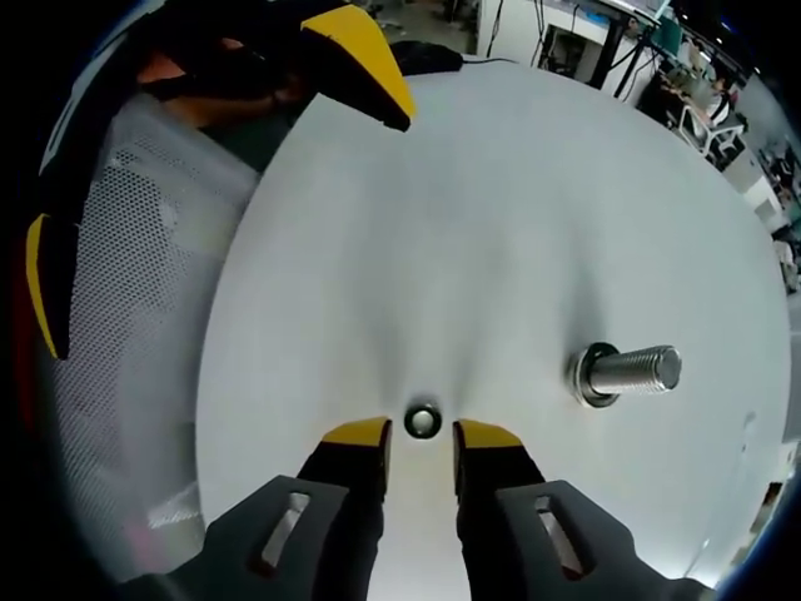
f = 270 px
For the longest reach from an image edge to the large upright bolt at column 626, row 371, should the arm enter from the right or left edge?
Answer: left
If the small washer at column 424, row 422 is towed to the right on screen, is it being pulled toward the large upright bolt at column 626, row 371?
Answer: yes
If you set aside whichever of the large upright bolt at column 626, row 371 and the small washer at column 424, row 422 is farther from the camera, is the small washer at column 424, row 422 what remains?
Answer: no
